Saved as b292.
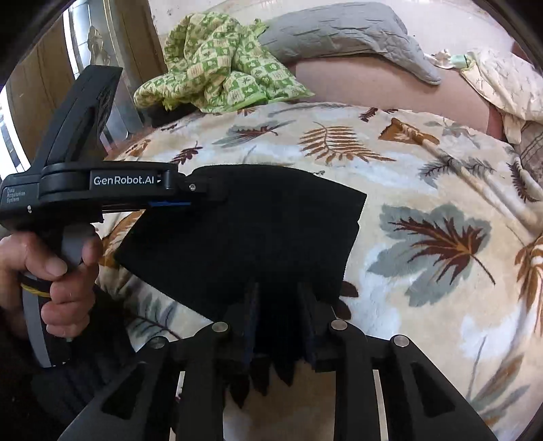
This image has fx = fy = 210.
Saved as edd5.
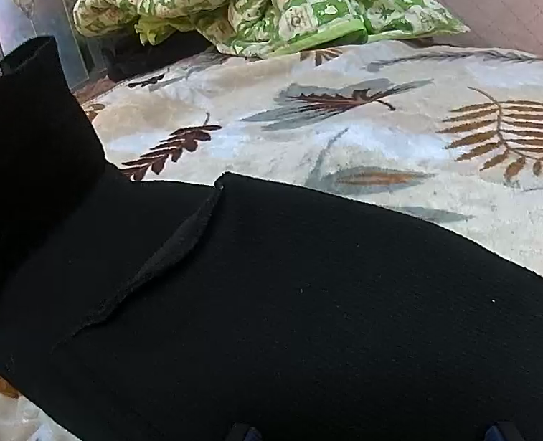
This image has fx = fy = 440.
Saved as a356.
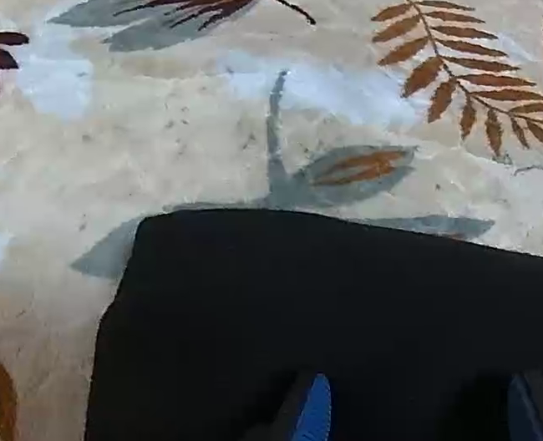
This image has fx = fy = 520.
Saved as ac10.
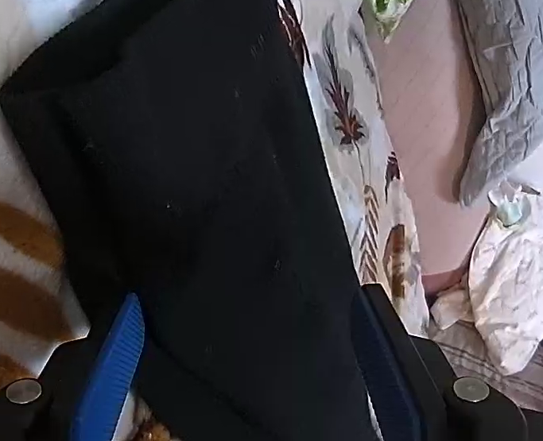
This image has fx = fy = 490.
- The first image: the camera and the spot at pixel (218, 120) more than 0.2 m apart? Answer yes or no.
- yes
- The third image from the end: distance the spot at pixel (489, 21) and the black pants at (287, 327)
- 0.588 m
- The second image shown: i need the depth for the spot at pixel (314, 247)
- 0.159 m
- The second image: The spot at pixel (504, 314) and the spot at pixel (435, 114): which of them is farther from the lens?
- the spot at pixel (435, 114)
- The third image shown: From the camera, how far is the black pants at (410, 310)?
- 0.133 m
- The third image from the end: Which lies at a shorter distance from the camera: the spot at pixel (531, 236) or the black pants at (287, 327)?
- the black pants at (287, 327)
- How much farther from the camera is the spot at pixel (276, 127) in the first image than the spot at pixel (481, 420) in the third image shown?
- 0.267 m
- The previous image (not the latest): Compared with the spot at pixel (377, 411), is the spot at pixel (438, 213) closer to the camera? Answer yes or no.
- no
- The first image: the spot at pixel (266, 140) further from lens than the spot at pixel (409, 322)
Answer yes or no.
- yes
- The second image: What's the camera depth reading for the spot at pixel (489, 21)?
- 0.530 m
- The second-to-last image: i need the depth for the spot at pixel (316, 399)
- 0.112 m
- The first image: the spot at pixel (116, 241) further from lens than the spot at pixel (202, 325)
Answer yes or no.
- yes
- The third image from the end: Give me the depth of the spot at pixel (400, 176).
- 0.260 m
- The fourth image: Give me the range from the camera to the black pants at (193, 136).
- 0.130 m
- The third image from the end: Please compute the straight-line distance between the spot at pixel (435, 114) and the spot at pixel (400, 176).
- 0.105 m
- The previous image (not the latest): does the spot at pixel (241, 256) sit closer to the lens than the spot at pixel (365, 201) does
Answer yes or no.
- yes
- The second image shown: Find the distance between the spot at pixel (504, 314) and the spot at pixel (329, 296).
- 0.059 m
